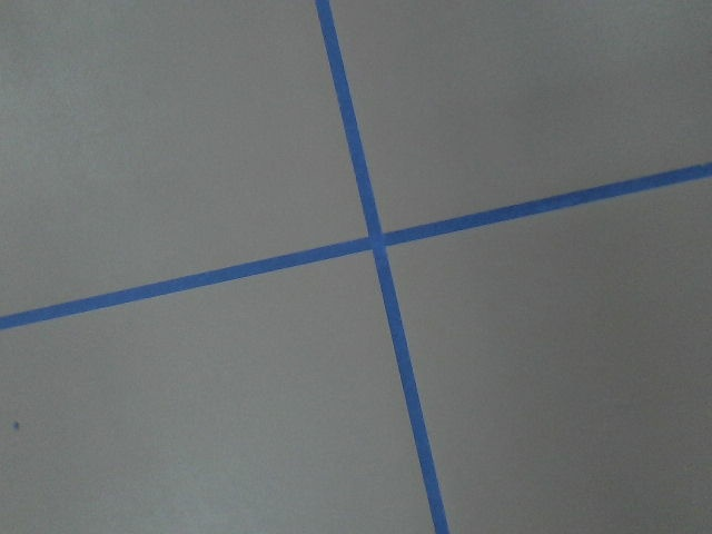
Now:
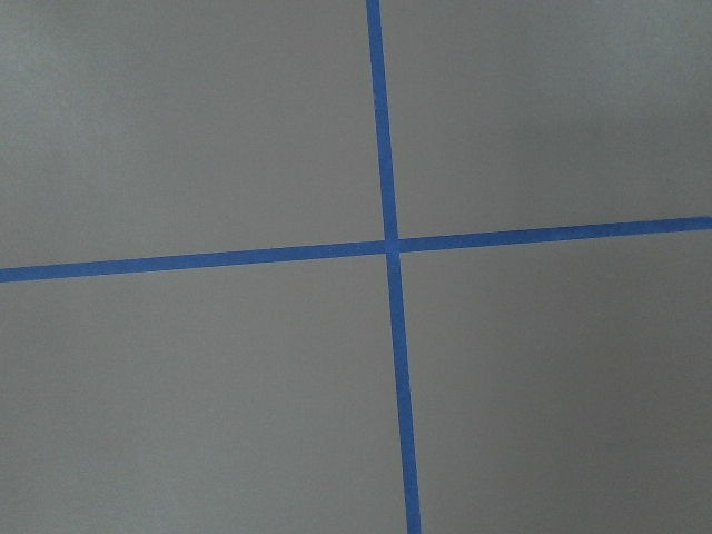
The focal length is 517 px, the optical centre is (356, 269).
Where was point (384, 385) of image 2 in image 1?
[387, 379]
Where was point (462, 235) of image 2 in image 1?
[446, 220]
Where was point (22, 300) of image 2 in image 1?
[32, 343]
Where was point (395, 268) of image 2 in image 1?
[383, 263]
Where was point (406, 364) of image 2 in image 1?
[407, 356]
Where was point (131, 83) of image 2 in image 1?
[98, 117]
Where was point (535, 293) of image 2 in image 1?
[527, 268]
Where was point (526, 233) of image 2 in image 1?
[511, 209]
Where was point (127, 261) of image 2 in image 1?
[123, 292]
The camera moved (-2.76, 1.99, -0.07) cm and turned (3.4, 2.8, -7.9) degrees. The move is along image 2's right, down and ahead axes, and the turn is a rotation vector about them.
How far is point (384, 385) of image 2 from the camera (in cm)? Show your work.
Same point in image 1: (387, 379)
Lens distortion: small
Corrected for the turn = (387, 379) rotated by (-3.4, -2.8, 7.9) degrees = (344, 413)
Disparity in x = 344 - 384 = -40 px
Pixels from centre = 344 - 356 = -12 px
Depth = (focal length · move right - pixels from centre · move ahead) / disparity = (517 · (-2.76) - (-12) · (-0.07)) / (-40) = (-1426.92 - 0.84) / (-40) = -1427.76 / (-40) = 35.7 cm
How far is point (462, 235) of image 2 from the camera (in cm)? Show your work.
Same point in image 1: (446, 220)
Lens distortion: small
Corrected for the turn = (446, 220) rotated by (-3.4, -2.8, 7.9) degrees = (424, 262)
Disparity in x = 424 - 462 = -38 px
Pixels from centre = 424 - 356 = 68 px
Depth = (focal length · move right - pixels from centre · move ahead) / disparity = (517 · (-2.76) - 68 · (-0.07)) / (-38) = (-1426.92 - (-4.76)) / (-38) = -1422.16 / (-38) = 37.4 cm
